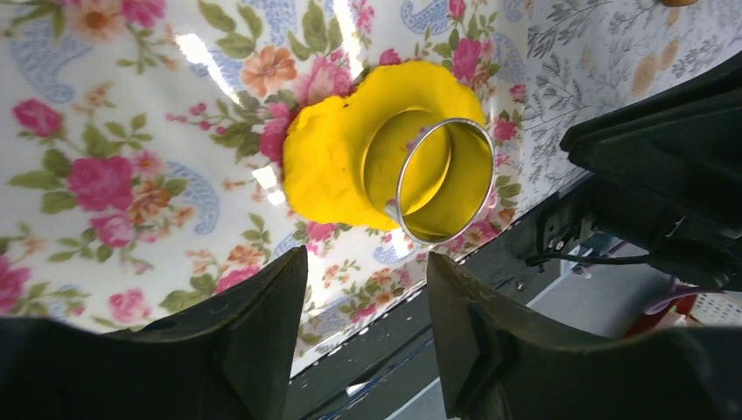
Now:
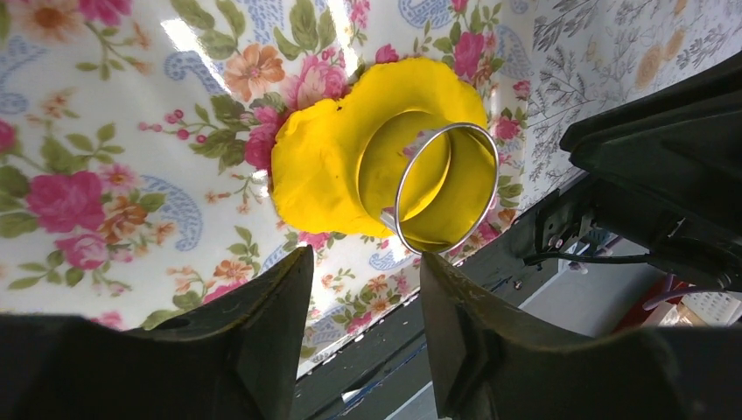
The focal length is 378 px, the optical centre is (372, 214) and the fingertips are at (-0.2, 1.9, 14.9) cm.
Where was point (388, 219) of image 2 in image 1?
[392, 210]
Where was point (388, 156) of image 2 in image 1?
[391, 150]
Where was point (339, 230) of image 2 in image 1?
[346, 221]
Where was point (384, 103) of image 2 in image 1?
[388, 102]
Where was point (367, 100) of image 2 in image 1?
[371, 98]
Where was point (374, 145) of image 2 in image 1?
[378, 141]
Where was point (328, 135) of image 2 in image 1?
[335, 130]
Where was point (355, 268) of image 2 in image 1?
[360, 260]
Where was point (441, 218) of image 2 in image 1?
[443, 212]
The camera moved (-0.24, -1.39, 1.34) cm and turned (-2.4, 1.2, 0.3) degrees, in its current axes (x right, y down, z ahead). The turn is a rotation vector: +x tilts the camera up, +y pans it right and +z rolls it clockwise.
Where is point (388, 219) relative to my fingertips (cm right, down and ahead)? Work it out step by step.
Same point in image 1: (392, 210)
Lens distortion: small
With the camera's turn undone = (392, 210) rotated by (2.4, -1.2, -0.3) degrees = (384, 194)
Shift in y = 194 - 219 = -25 px
Pixels from centre = 194 - 214 = -20 px
Depth = (focal length × move down - pixels from centre × move ahead) / shift = (378 × (-1.39) - (-20) × 1.34) / (-25) = (-525.42 - (-26.8)) / (-25) = -498.62 / (-25) = 19.9 cm
Right of the camera = (x - centre x) × depth / focal length = (388 - 372) × 19.9 / 378 = 0.8 cm
Down from the camera = (y - centre y) × depth / focal length = (219 - 214) × 19.9 / 378 = 0.3 cm
Offset = (right, down, depth) - fingertips = (0.8, 0.3, 19.9) - (-0.2, 1.9, 14.9) = (1.0, -1.6, 5.0) cm
Between the fingers? no
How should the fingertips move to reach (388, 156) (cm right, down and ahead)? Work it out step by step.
Same point in image 1: (391, 150)
Lens distortion: small
With the camera's turn undone = (391, 150) rotated by (2.4, -1.2, -0.3) degrees = (383, 134)
Shift in y = 134 - 156 = -22 px
Pixels from centre = 134 - 214 = -80 px
Depth = (focal length × move down - pixels from centre × move ahead) / shift = (378 × (-1.39) - (-80) × 1.34) / (-22) = (-525.42 - (-107.2)) / (-22) = -418.22 / (-22) = 19.0 cm
Right of the camera = (x - centre x) × depth / focal length = (388 - 372) × 19.0 / 378 = 0.8 cm
Down from the camera = (y - centre y) × depth / focal length = (156 - 214) × 19.0 / 378 = -2.9 cm
Offset = (right, down, depth) - fingertips = (0.8, -2.9, 19.0) - (-0.2, 1.9, 14.9) = (1.0, -4.8, 4.1) cm
Between the fingers? no
